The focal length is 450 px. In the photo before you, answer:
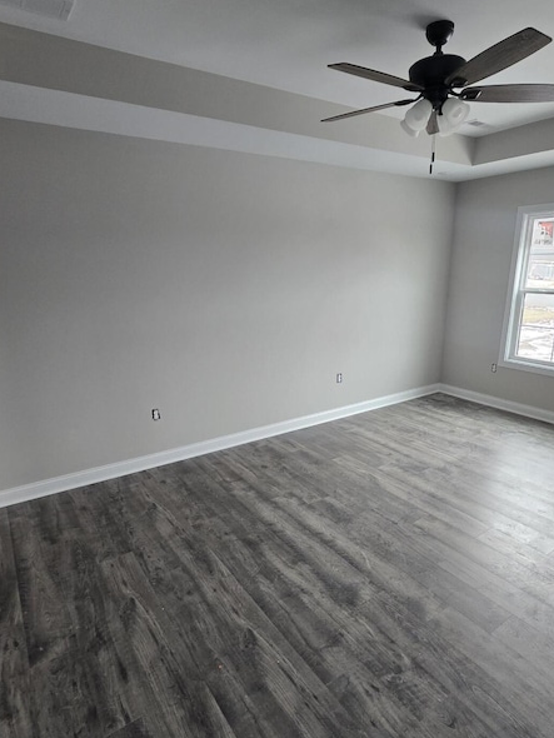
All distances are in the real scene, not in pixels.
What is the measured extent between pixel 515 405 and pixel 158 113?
4.59m

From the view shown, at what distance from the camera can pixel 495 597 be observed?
218cm

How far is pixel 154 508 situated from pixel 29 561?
2.63ft

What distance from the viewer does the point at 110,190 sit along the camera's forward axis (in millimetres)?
3464

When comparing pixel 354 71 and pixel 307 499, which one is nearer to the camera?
pixel 354 71

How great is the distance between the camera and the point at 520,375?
503 cm

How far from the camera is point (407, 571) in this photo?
2416 mm

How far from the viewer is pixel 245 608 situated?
2196mm

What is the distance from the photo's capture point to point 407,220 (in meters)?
5.22

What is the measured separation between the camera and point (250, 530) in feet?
9.45

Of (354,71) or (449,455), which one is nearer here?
(354,71)

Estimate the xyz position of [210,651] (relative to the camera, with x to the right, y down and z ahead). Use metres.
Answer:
(-0.29, 1.28, 1.95)

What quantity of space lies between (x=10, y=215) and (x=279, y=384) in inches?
99.4

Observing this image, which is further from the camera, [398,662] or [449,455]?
[449,455]

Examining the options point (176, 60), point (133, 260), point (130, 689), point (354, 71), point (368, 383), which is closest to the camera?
point (130, 689)

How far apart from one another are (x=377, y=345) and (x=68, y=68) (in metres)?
3.74

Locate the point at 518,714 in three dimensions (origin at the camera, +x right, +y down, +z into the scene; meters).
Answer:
(0.93, 1.34, 1.57)

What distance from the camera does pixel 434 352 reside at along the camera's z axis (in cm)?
591

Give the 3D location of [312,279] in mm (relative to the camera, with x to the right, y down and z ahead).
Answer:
(369, -872, 4571)

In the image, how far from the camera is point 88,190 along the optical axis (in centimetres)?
339

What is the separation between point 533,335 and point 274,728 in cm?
481

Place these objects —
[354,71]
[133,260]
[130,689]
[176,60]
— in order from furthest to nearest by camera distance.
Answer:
[133,260]
[176,60]
[354,71]
[130,689]

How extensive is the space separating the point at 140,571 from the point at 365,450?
2294mm
